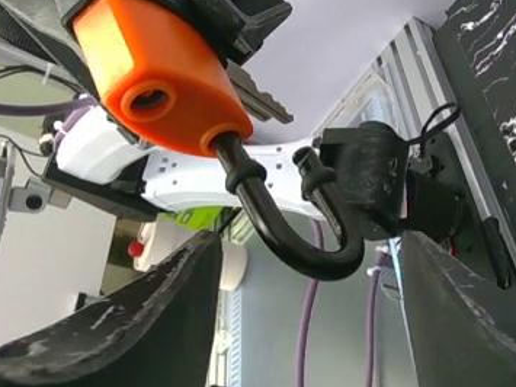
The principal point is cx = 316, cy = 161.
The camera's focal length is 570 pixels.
Suppose the camera sits at the origin with axes x right, y down, z forward. Where, in centimeters, is the black shackle?
(-0.7, 1.4, 12.3)
What is the camera-relative position of the orange padlock, in centimeters, with the axes x right, y down, z forward?
(-3.2, -1.6, 11.5)
